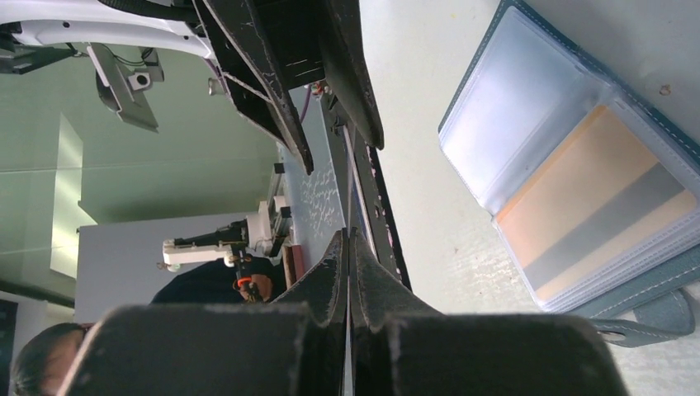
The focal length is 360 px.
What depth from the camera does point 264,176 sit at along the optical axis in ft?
6.485

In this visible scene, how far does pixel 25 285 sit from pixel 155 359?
361.5cm

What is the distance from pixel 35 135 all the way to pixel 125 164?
0.333m

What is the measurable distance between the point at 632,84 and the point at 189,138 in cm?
168.4

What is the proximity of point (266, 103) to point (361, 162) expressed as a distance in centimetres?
24.1

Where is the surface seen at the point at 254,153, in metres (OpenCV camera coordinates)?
(-0.491, -0.225, 1.775)

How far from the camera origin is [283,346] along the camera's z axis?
1.23 inches

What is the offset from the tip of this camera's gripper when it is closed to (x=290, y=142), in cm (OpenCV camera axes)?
(-2.8, -4.3, 1.8)

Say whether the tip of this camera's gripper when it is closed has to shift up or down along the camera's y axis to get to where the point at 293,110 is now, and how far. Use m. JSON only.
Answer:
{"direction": "up", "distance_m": 0.055}

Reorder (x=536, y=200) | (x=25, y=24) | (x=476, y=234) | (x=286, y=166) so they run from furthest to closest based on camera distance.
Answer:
(x=286, y=166) → (x=25, y=24) → (x=476, y=234) → (x=536, y=200)

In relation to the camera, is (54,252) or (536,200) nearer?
(536,200)

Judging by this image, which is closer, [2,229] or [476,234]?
[476,234]

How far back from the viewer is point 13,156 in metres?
1.455

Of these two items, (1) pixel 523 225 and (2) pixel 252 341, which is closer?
(2) pixel 252 341

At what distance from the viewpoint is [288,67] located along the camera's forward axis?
0.205 metres

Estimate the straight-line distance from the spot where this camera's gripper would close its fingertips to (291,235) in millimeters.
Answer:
781

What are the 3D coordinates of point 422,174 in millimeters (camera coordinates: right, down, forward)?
(59, -20, 305)

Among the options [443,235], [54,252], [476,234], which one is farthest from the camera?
[54,252]

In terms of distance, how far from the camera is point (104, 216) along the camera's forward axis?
1999 mm

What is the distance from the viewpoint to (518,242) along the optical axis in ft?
0.638

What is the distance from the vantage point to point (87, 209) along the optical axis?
1.902 meters

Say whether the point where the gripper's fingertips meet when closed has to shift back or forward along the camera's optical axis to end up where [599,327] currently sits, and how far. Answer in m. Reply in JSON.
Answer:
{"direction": "back", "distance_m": 0.023}

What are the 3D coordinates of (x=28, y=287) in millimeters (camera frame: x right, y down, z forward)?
(-2481, 683, 2693)

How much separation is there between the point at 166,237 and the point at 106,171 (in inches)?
21.69

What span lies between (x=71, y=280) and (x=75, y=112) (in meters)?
2.007

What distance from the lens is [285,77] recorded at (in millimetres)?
209

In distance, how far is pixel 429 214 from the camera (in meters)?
0.299
